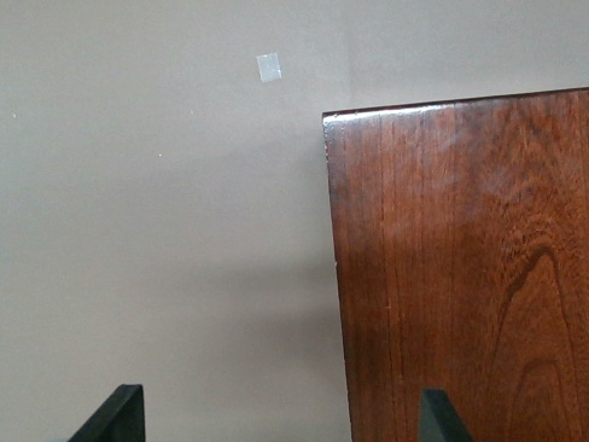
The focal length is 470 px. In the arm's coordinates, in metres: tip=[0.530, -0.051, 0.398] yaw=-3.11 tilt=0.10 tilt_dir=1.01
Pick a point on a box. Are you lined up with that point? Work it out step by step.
Box: pixel (514, 290)
Where the gripper would land: (322, 217)
Error right in the image ≈ 0.153 m
Error up in the image ≈ -0.025 m
Image right, in the arm's axes = (cos(yaw), sin(yaw)) = (cos(-3.11), sin(-3.11)) = (-1.000, -0.032)
Image up, in the arm's axes = (-sin(yaw), cos(yaw)) = (0.032, -1.000)
Move = error right * image right + error up * image up = 0.153 * (-1.000, -0.032) + (-0.025) * (0.032, -1.000) = (-0.154, 0.020) m
New position = tip + move = (0.530, -0.051) + (-0.154, 0.020) = (0.376, -0.031) m
Length of the move = sqrt((-0.154)^2 + 0.020^2) = 0.155 m
Lined up (within 0.02 m)? 0.155 >= 0.02, so no
